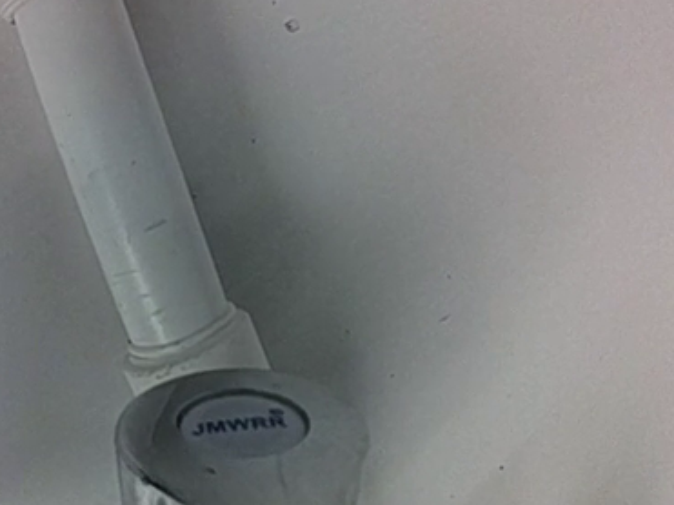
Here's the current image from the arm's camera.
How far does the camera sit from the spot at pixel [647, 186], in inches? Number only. 11.1
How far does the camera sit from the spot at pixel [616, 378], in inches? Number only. 10.9
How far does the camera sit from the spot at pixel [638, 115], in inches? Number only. 10.9
